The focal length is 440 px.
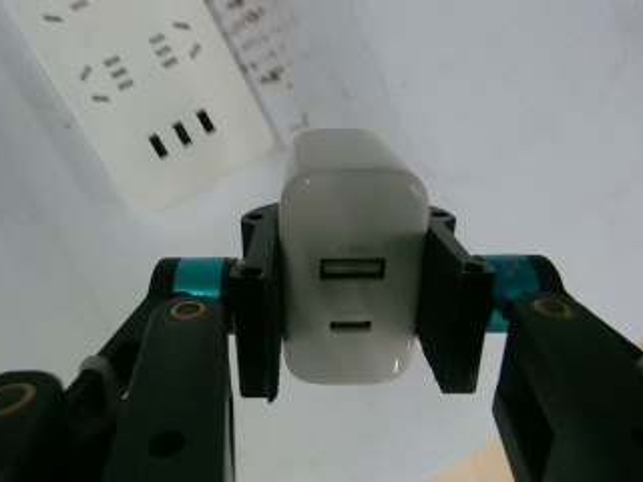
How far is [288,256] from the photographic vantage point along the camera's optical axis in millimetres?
97

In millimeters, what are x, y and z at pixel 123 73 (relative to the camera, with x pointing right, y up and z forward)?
(-100, 85, 215)

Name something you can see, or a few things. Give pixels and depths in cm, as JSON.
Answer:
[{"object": "white USB charger block", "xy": [352, 276], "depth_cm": 9.8}]

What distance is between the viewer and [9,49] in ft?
0.73

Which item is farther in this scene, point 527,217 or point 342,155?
point 527,217

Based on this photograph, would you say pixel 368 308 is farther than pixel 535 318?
Yes

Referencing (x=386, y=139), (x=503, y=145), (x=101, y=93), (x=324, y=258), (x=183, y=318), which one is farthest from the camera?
(x=503, y=145)

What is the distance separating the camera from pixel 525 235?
324 millimetres

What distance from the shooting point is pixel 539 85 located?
0.31 metres

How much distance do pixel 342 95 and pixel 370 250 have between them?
7.89 inches

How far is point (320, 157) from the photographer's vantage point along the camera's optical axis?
0.10 meters

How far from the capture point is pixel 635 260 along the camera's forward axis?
0.35m

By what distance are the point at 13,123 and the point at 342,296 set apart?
23.1 centimetres

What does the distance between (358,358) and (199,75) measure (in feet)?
0.59

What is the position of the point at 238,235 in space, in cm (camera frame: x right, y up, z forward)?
(-5.2, 0.3, 27.2)

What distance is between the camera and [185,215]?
261 millimetres

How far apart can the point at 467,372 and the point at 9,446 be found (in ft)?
0.25

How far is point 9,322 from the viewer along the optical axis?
0.25 metres
